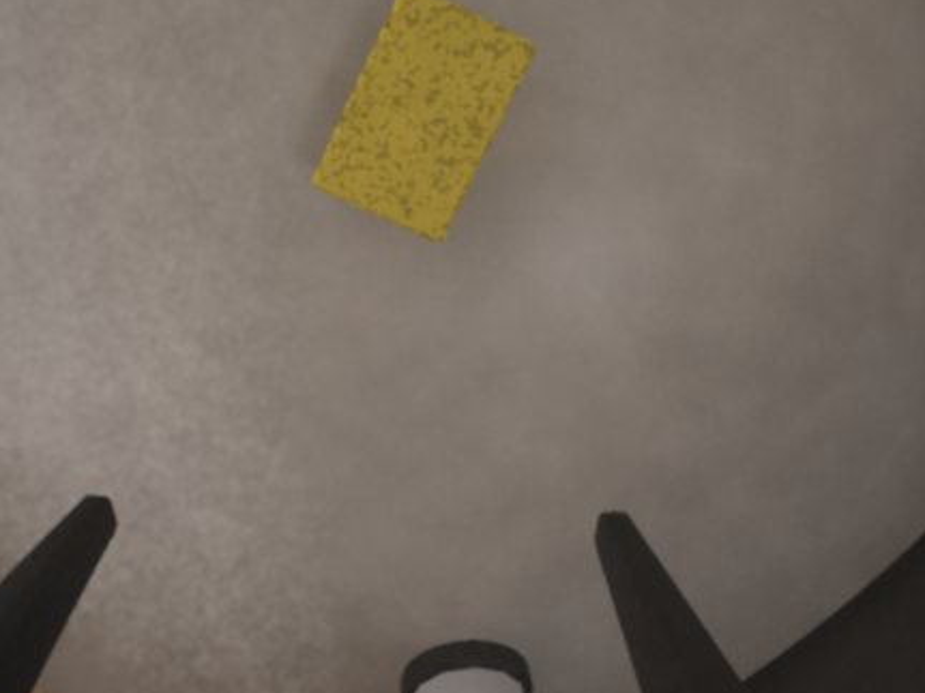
**I need the distance from the fingertips to the sponge at pixel x=423, y=112. (Unit: metres) Tell me briefly.**
Close to 0.200 m.

**I need the distance from the fingertips to point x=189, y=640. (Unit: metres) Tell me briefly.**
Close to 0.388 m.

**I need the distance from the fingertips to point x=462, y=164. (Unit: metres) Tell me briefly.**
Close to 0.198 m.

